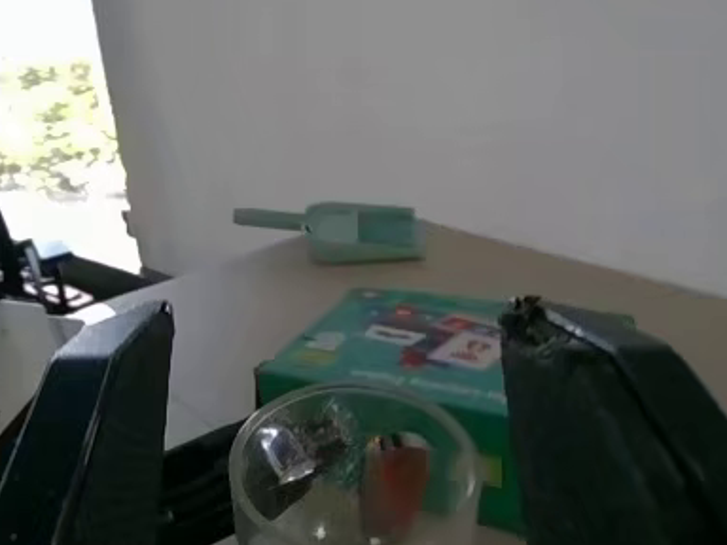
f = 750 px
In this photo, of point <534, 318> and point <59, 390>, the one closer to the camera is point <59, 390>.
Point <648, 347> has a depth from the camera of 79 mm.
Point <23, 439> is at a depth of 64 mm.
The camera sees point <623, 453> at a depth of 69 mm.
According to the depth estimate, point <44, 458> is 62 mm from the camera.
